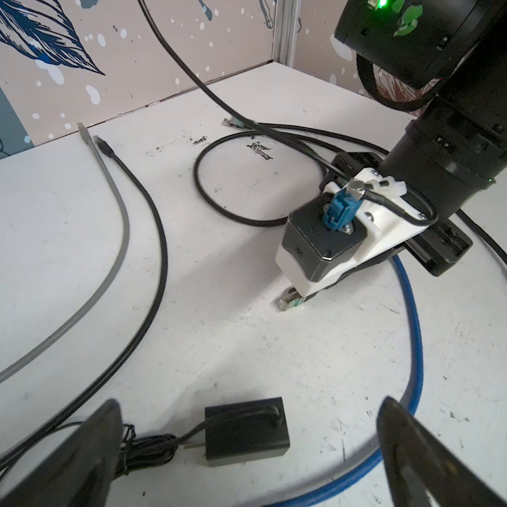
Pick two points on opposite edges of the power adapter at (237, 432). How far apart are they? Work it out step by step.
Physical size ≈ 4.8 cm
Edges: (204, 437), (287, 425)
Size in pixels = √((287 - 204)² + (437 - 425)²) = 84 px
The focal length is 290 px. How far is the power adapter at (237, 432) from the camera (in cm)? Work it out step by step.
Depth = focal length × physical size / size in pixels = 290 × 4.8 / 84 = 16.6 cm
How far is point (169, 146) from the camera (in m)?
0.42
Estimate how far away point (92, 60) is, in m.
0.45
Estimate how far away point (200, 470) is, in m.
0.18
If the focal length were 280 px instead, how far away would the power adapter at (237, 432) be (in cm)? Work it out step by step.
Depth = focal length × physical size / size in pixels = 280 × 4.8 / 84 = 16.0 cm
